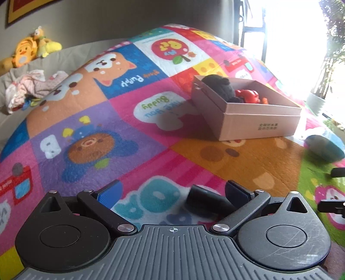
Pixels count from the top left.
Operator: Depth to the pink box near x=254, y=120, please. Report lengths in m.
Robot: Roughly 0.25 meters from the viewpoint.
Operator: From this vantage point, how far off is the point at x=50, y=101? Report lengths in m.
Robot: Depth: 0.28 meters.
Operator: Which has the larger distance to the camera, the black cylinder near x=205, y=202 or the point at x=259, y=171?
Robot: The point at x=259, y=171 lies farther out.
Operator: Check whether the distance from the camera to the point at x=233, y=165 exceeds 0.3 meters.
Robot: no
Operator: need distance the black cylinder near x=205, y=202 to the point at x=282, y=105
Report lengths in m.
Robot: Around 0.32 meters, point to point.
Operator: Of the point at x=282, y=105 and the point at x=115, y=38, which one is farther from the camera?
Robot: The point at x=115, y=38 is the farther one.
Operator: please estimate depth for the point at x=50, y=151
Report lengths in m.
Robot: Depth: 0.23 meters.
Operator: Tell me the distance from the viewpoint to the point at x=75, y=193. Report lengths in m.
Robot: The camera is 0.17 meters from the point at x=75, y=193.
